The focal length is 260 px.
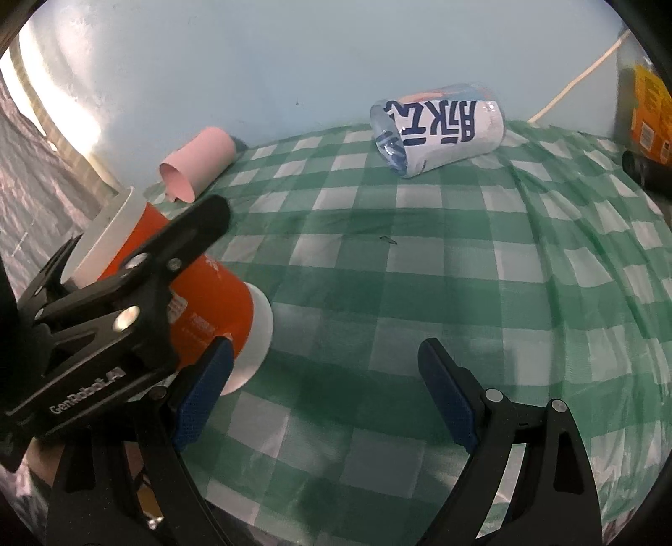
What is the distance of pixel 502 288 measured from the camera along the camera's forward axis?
0.403ft

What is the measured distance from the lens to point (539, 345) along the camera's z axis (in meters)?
0.096

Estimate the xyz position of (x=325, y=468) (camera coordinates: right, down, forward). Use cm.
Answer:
(-0.1, 9.4, 9.8)

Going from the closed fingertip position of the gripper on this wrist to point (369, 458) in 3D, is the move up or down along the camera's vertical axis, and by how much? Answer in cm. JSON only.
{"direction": "down", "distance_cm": 5.0}

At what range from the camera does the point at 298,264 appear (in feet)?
0.595

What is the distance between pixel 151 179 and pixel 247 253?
47.7 centimetres

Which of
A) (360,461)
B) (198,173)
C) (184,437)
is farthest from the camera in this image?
(198,173)

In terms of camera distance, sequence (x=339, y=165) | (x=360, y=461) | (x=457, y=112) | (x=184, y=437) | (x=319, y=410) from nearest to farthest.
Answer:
1. (x=184, y=437)
2. (x=360, y=461)
3. (x=319, y=410)
4. (x=457, y=112)
5. (x=339, y=165)

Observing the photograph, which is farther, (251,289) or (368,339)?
(251,289)

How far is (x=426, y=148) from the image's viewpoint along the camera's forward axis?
16.0 centimetres

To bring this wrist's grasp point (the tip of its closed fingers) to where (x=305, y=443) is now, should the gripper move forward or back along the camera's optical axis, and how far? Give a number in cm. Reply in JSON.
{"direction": "back", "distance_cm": 2.1}

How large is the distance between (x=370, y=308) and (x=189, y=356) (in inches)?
3.95

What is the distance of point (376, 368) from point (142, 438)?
10.8 centimetres

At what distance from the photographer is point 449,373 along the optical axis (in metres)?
0.081

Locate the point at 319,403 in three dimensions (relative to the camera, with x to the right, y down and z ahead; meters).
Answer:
(-0.004, 0.067, 0.120)

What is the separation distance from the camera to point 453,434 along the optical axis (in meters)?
0.067

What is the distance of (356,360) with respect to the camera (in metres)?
0.128

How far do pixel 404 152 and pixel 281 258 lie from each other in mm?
119

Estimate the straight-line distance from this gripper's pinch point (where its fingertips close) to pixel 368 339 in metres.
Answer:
0.021

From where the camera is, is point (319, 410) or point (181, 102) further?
point (181, 102)

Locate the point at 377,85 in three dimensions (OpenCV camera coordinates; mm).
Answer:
(60, -225, 249)

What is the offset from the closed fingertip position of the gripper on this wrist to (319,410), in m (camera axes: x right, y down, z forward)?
(-0.005, 0.034, -0.012)

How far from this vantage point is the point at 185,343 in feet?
0.345

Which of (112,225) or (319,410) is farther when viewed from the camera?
(319,410)

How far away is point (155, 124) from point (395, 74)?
0.416 m

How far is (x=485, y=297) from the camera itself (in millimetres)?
124

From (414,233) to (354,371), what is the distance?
98 mm
